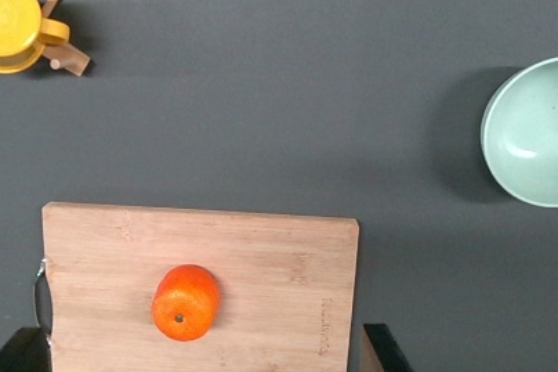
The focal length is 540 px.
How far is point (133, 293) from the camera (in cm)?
57.9
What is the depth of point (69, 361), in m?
0.607
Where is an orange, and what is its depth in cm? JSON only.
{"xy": [188, 296], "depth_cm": 51.7}
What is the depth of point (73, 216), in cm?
56.6
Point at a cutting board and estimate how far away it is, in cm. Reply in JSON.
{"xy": [271, 356], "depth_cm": 58.2}
